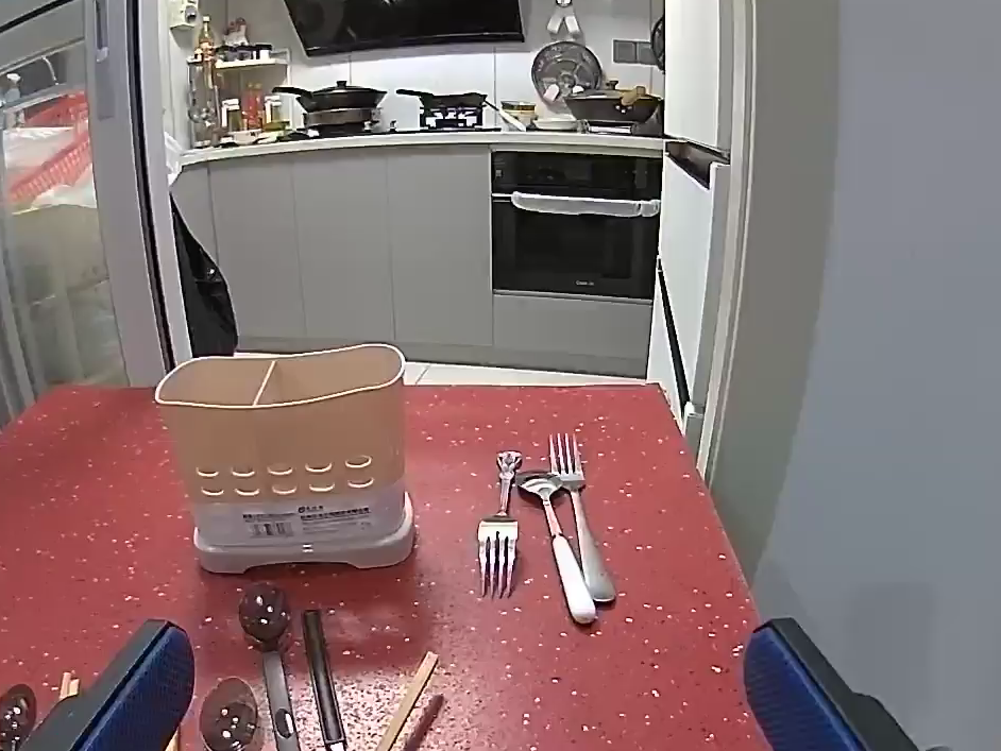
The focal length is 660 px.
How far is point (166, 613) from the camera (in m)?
0.39
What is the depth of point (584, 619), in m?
0.38
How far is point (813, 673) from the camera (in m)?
0.09
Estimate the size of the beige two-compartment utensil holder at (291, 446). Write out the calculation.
Physical size ≈ 14.2 cm
Edge pixels: (278, 355), (290, 560)
Apparent size = √((290 − 278)² + (560 − 355)²) = 205 px
